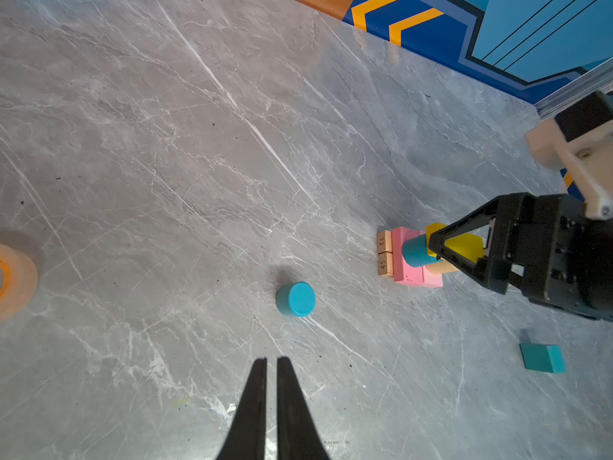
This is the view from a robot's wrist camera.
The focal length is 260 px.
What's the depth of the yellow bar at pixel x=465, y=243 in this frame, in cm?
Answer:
Approx. 24.1 cm
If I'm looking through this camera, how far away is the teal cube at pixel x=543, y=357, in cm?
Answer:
Approx. 33.5 cm
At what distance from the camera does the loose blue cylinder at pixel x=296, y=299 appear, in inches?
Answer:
Approx. 9.1 in
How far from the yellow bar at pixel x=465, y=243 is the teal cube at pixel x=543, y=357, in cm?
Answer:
Approx. 24.3 cm
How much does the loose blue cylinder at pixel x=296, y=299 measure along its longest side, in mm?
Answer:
Approx. 39 mm
